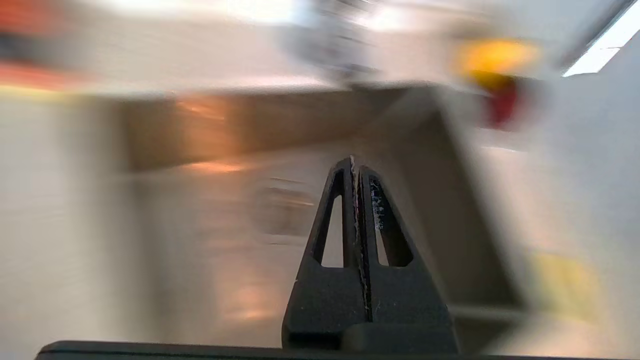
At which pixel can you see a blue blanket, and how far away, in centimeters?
Not in the image
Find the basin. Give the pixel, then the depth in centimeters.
(200, 225), 48.9 centimeters
